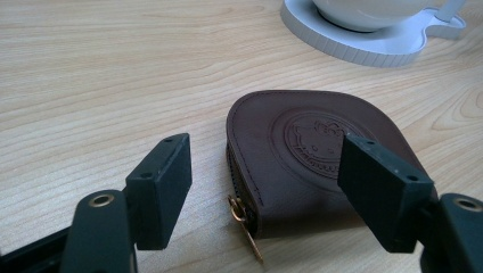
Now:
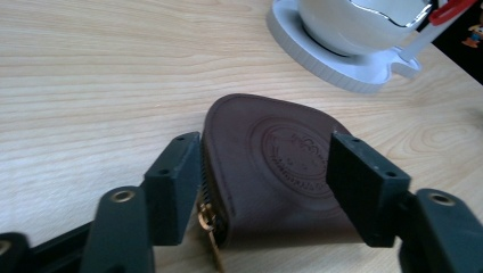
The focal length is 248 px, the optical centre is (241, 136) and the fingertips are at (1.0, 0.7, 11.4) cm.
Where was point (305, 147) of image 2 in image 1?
[330, 131]
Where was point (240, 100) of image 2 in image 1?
[260, 97]
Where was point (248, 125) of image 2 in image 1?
[269, 119]
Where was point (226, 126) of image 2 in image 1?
[247, 124]
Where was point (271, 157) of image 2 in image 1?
[294, 147]
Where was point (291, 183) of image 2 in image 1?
[317, 169]
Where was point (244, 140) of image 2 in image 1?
[266, 134]
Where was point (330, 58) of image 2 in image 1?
[353, 38]
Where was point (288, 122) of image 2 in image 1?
[311, 110]
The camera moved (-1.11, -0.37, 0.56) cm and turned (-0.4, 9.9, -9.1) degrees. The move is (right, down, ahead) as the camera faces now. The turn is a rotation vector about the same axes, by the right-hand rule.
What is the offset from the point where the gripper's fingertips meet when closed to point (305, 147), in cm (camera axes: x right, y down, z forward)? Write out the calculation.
Match in image 1: (330, 131)
Lens distortion: small
Corrected for the turn = (330, 131) rotated by (0.4, -9.9, 9.1) degrees = (284, 140)
Shift in x = 284 − 305 = -21 px
Pixels from centre = 284 − 241 = 43 px
Depth = (focal length × move right − pixels from centre × move ahead) ÷ shift = (248 × (-1.11) − 43 × 0.56) ÷ (-21) = (-275.28 − 24.08) ÷ (-21) = -299.36 ÷ (-21) = 14.3 cm
Right of the camera = (x − centre x) × depth ÷ focal length = (305 − 241) × 14.3 ÷ 248 = 3.7 cm
Down from the camera = (y − centre y) × depth ÷ focal length = (147 − 136) × 14.3 ÷ 248 = 0.6 cm
From the fingertips = (right, down, depth) − fingertips = (3.7, 0.6, 14.3) − (1.0, 0.7, 11.4) = (2.7, -0.1, 2.9) cm
Between the fingers? no
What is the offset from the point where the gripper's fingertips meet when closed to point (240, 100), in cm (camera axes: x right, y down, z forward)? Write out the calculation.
Match in image 1: (260, 97)
Lens distortion: small
Corrected for the turn = (260, 97) rotated by (0.4, -9.9, 9.1) degrees = (223, 95)
Shift in x = 223 − 240 = -17 px
Pixels from centre = 223 − 241 = -18 px
Depth = (focal length × move right − pixels from centre × move ahead) ÷ shift = (248 × (-1.11) − (-18) × 0.56) ÷ (-17) = (-275.28 − (-10.08)) ÷ (-17) = -265.2 ÷ (-17) = 15.6 cm
Right of the camera = (x − centre x) × depth ÷ focal length = (240 − 241) × 15.6 ÷ 248 = -0.1 cm
Down from the camera = (y − centre y) × depth ÷ focal length = (100 − 136) × 15.6 ÷ 248 = -2.3 cm
From the fingertips = (right, down, depth) − fingertips = (-0.1, -2.3, 15.6) − (1.0, 0.7, 11.4) = (-1.1, -3.0, 4.2) cm
Between the fingers? no
